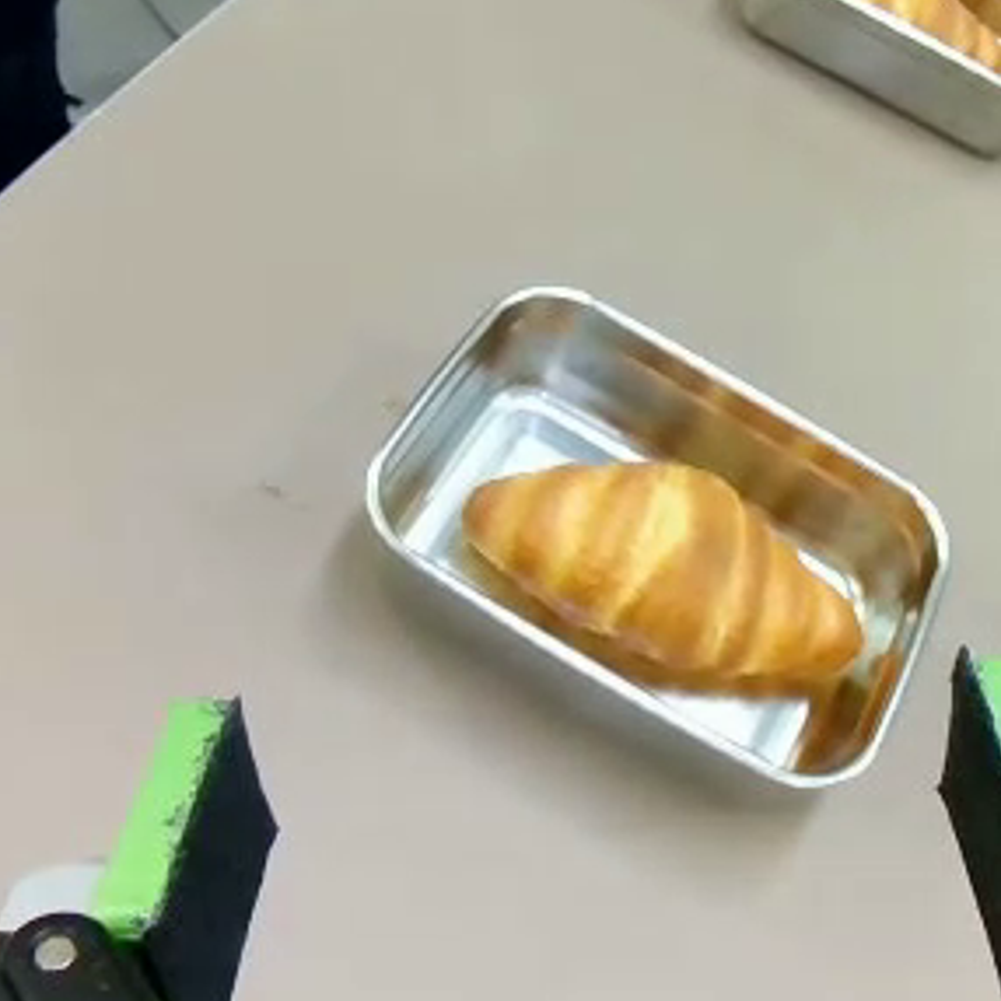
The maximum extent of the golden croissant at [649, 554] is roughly 138 mm.
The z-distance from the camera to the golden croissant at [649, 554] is 422 mm.
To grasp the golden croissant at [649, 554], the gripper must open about 71 mm.
